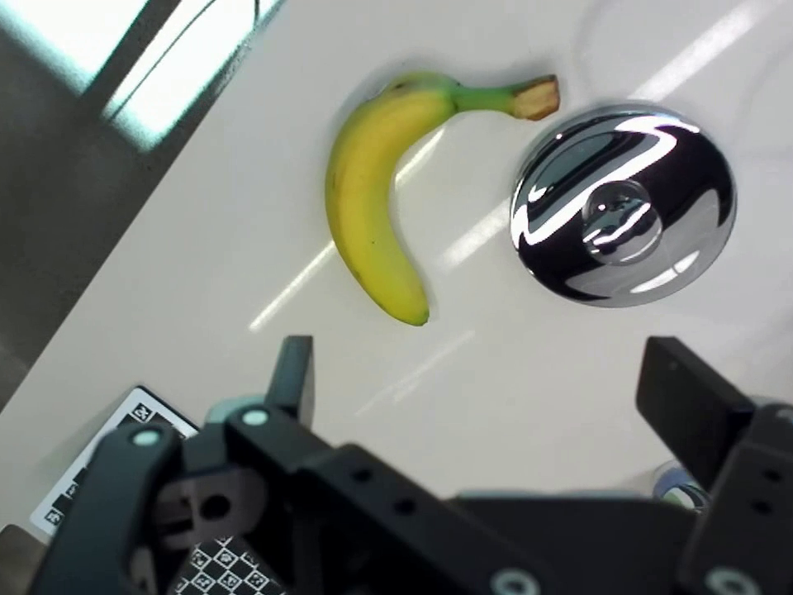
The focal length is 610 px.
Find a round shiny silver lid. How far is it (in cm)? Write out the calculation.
Position in the image: (622, 205)
Endpoints: (623, 105), (623, 306)
Size in pixels = 306 − 105 = 201 px
Physical size ≈ 13.3 cm
Distance from the camera = focal length × physical size / size in pixels = 610 × 13.3 / 201 = 40.4 cm
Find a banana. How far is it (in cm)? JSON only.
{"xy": [424, 97], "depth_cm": 34.7}
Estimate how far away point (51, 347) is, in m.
0.57
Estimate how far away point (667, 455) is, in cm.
46.3
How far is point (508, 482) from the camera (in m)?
0.52
